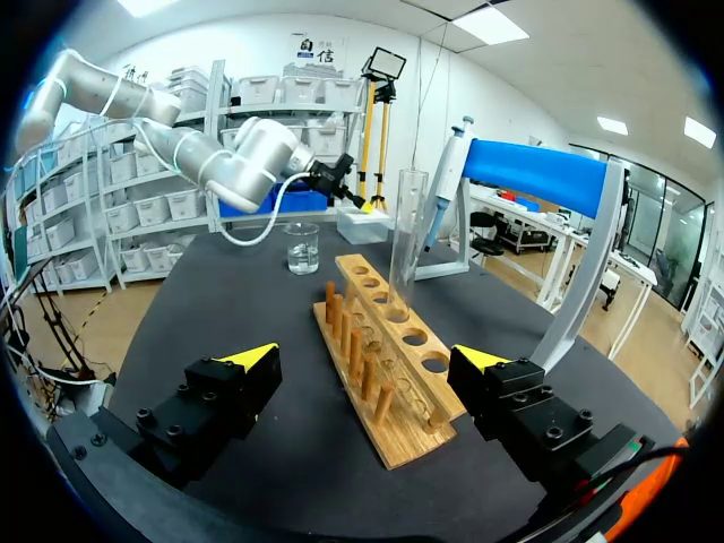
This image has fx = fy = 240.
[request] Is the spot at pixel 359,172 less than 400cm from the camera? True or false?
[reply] true
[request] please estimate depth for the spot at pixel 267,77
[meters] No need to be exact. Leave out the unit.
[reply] 1.20
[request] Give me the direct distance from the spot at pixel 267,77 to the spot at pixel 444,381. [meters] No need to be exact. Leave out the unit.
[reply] 1.92
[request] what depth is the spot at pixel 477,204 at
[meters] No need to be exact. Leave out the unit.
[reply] 2.93
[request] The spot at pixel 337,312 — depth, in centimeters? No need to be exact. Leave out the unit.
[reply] 26
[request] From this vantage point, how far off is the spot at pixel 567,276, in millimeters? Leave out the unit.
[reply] 2332
